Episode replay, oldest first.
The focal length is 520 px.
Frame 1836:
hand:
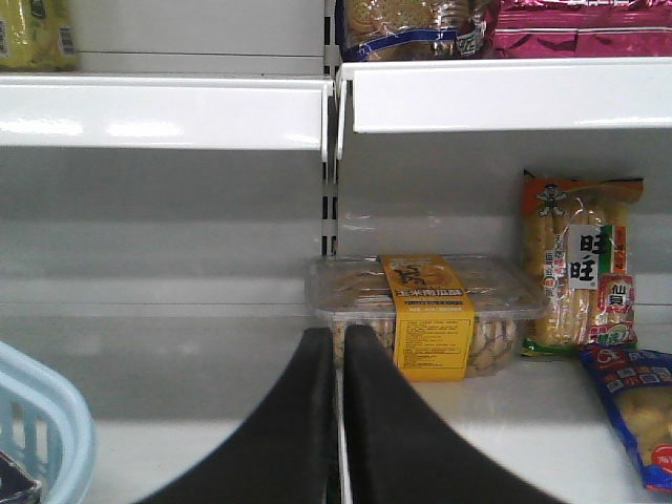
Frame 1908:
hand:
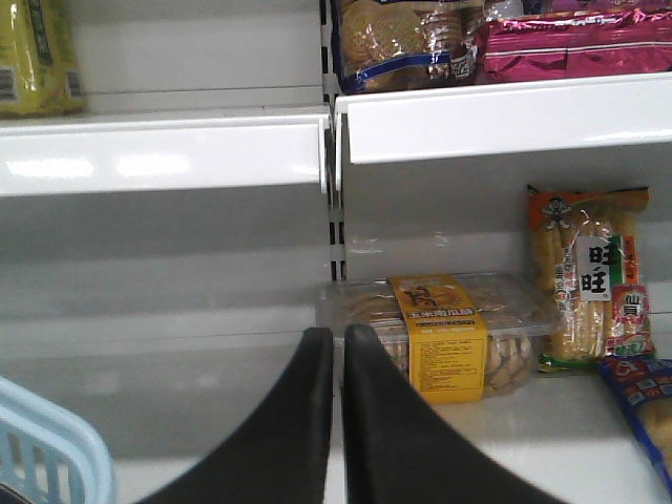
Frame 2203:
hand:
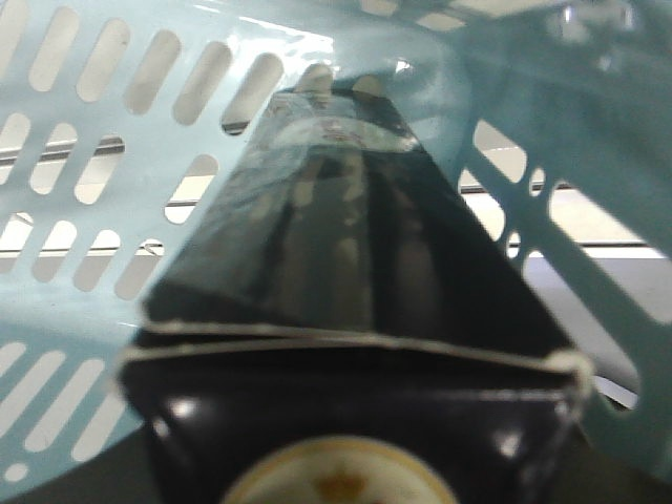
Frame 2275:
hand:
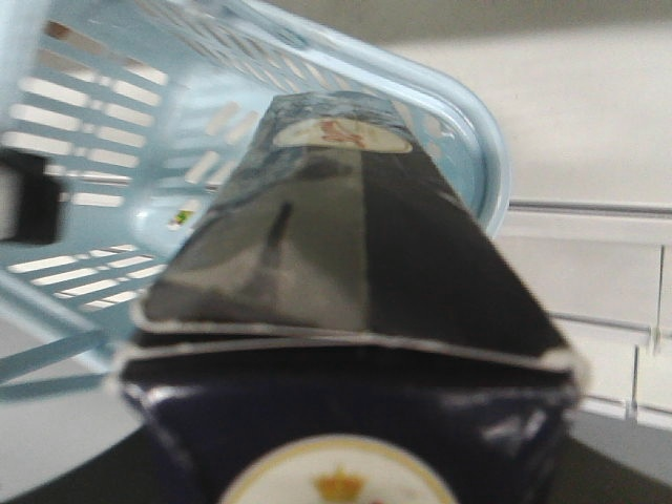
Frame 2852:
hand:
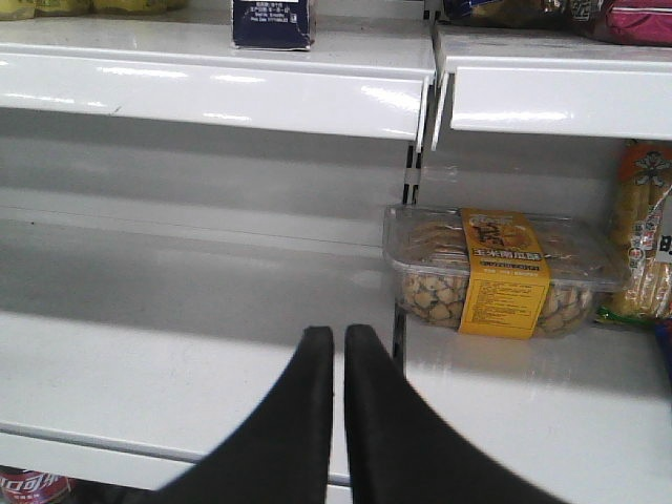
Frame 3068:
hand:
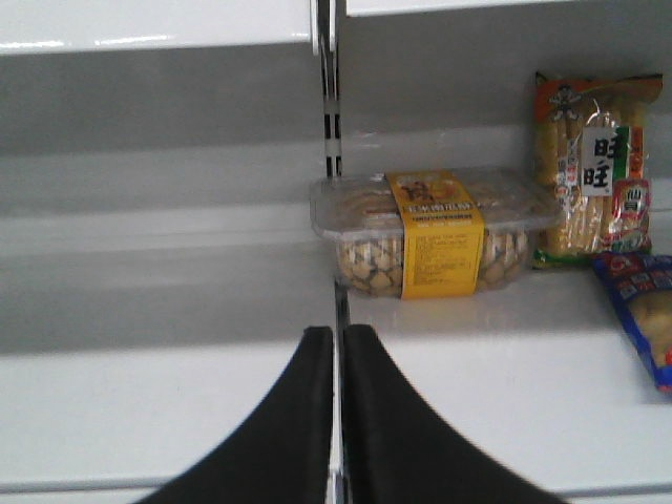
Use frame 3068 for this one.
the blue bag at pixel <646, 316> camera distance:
44 cm
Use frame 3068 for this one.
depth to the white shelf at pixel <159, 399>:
42 cm
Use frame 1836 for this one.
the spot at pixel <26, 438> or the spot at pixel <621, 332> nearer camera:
The spot at pixel <26, 438>
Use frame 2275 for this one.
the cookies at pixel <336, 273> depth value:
7 cm
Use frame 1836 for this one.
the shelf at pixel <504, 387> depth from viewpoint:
52 cm
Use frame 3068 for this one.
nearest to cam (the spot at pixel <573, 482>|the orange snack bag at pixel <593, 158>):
The spot at pixel <573, 482>
